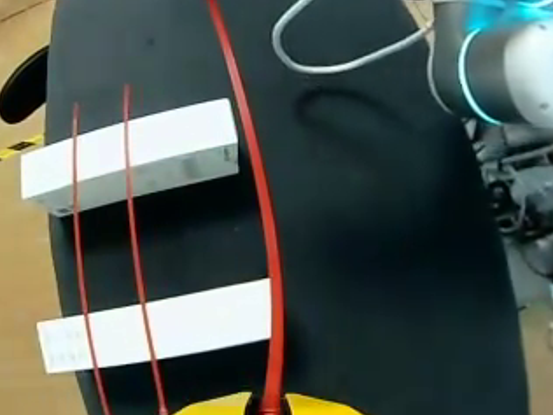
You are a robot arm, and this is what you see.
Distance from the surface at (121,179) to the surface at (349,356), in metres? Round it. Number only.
0.38
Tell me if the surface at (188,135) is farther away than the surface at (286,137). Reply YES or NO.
NO
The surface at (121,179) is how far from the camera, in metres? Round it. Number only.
0.43
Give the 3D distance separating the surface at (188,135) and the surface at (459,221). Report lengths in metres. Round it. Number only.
0.42
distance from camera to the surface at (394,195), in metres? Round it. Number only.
0.54
